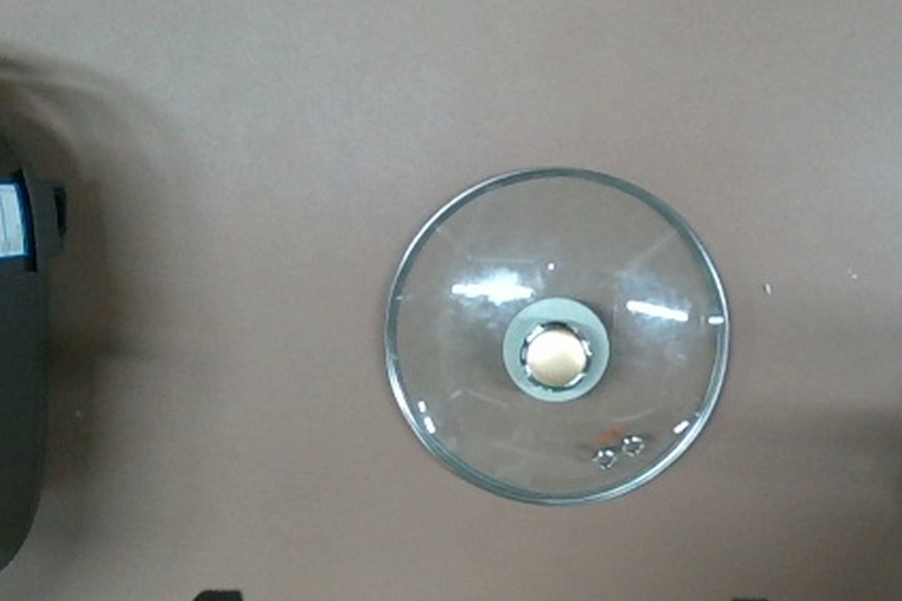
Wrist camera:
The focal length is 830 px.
Edge to edge, the lid spans 0.239 metres.
The scene depth at the lid is 0.520 metres.
